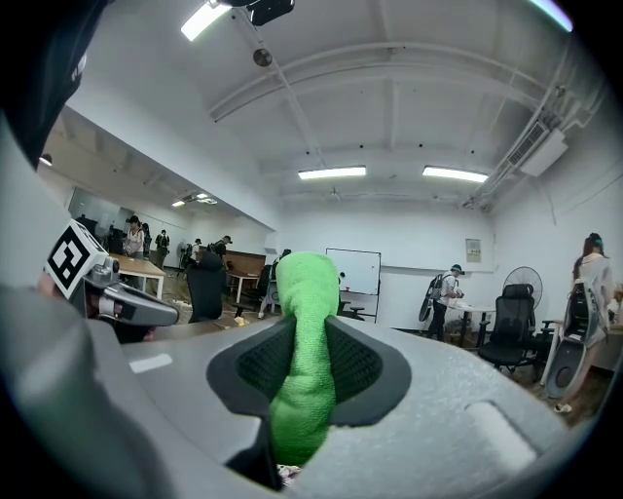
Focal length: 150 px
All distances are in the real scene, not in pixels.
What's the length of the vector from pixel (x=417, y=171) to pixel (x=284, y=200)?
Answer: Close to 3.29 m.
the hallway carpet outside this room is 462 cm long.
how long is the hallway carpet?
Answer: 462 cm
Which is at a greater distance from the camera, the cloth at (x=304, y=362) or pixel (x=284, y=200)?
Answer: My answer is pixel (x=284, y=200).
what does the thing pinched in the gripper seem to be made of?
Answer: soft fuzzy fabric
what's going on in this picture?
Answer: a gripper is holding a soft green item in a white-walled room where several people are standing around near desks and chairs.
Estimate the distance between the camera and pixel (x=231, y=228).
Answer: About 4.75 m.
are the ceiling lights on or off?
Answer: on
